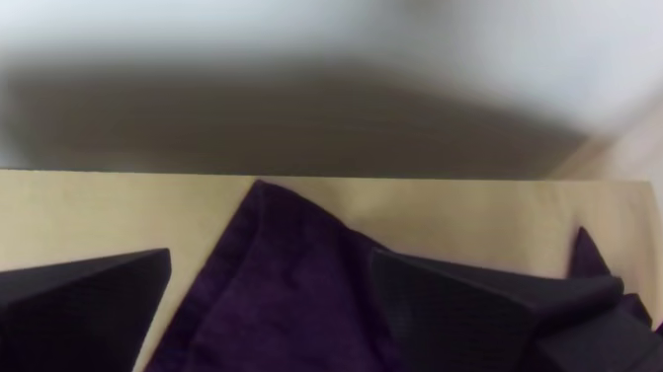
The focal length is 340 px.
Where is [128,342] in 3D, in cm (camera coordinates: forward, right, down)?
(7.4, -5.3, 4.4)

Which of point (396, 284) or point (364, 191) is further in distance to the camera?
point (364, 191)

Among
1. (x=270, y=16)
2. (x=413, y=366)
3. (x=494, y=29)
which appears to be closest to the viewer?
(x=413, y=366)

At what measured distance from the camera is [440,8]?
0.668 feet

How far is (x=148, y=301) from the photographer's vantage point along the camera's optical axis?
89 millimetres

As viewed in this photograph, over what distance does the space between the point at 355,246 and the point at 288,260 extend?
0.109 ft

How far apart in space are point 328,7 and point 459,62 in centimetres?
11.9

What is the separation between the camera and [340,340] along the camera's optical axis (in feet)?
0.455

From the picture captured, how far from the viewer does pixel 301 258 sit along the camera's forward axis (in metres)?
0.149

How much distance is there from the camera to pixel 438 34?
8.77 inches

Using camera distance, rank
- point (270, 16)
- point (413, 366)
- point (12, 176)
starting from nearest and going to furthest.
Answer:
point (413, 366), point (12, 176), point (270, 16)

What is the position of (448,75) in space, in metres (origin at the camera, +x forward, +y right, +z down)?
(0.258, 0.098, -0.088)

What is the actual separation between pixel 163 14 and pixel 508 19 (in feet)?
0.802

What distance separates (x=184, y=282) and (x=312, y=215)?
66 millimetres

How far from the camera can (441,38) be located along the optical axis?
22.7 cm

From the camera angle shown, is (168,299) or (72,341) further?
(168,299)

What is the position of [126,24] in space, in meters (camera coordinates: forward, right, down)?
(0.163, -0.121, -0.100)

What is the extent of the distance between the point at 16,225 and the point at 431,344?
0.551 feet

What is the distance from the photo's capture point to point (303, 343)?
132 millimetres

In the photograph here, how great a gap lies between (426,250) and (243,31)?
171 millimetres

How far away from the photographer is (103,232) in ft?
0.397

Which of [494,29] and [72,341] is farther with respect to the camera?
[494,29]

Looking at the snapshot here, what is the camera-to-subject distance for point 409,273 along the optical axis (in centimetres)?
9.1
